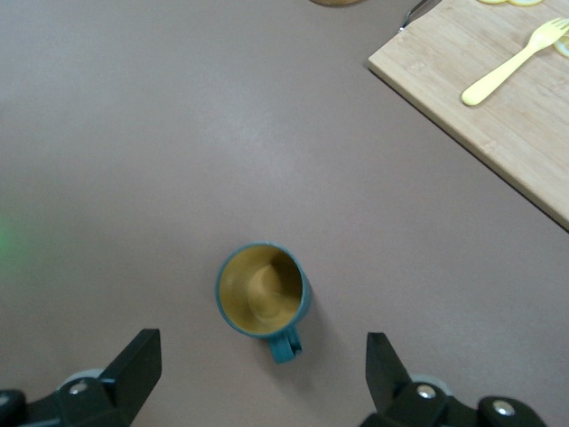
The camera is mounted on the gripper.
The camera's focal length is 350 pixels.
> the spot at (x=210, y=181) further from lens than the spot at (x=431, y=419)
yes
> How far does the camera sit from the spot at (x=309, y=389)?
36.4cm
> Distance of the spot at (x=405, y=324) from the lens?
36.6cm
> Looking at this photo, what's the depth of the spot at (x=480, y=402)?
9.9cm
> Find the depth of the spot at (x=57, y=410).
9.6cm
> Camera-to-spot at (x=425, y=196) range?
40.3cm
